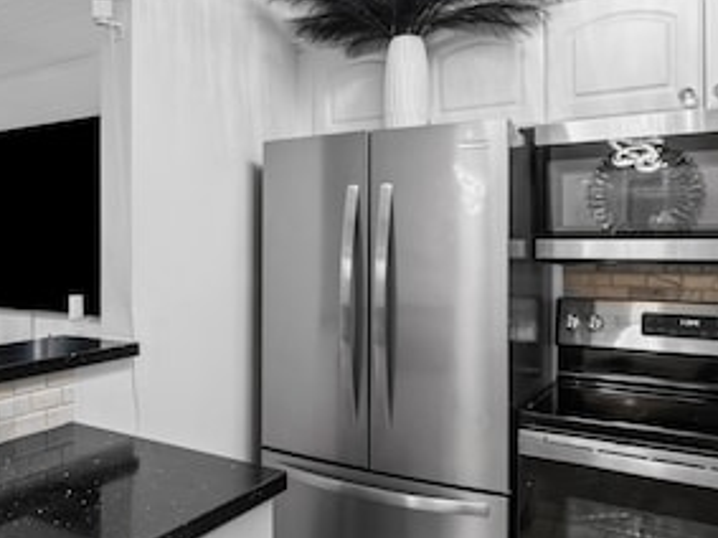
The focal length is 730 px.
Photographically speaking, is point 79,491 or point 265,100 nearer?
point 79,491

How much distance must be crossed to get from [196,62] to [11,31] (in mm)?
1614

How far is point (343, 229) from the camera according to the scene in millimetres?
2404

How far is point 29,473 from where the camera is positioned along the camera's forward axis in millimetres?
1507

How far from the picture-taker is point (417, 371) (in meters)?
2.32

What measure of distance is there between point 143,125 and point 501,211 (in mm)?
1070

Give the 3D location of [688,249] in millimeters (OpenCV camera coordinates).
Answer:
(894, -59, 2291)

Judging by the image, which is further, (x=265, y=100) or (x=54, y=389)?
(x=265, y=100)

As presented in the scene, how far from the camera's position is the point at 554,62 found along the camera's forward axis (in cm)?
251

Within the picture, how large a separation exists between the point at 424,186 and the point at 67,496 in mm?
1384

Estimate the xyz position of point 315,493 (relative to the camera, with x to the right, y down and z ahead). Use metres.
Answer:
(-0.16, 0.74, 2.48)

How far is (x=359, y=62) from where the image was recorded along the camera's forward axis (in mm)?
2852

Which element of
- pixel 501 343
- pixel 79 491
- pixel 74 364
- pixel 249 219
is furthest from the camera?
pixel 249 219

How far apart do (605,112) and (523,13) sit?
42 cm

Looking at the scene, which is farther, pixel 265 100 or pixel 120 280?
pixel 265 100

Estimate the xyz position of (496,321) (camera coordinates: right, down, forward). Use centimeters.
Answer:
(37, 15, 223)

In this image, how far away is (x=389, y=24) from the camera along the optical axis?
258 cm

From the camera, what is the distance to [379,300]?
7.69 ft

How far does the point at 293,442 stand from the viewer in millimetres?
2524

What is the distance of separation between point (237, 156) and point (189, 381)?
813mm

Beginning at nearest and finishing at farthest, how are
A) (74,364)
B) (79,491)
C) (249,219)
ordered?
(79,491)
(74,364)
(249,219)

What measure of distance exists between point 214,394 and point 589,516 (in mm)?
1160

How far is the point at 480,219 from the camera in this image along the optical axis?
7.34 feet
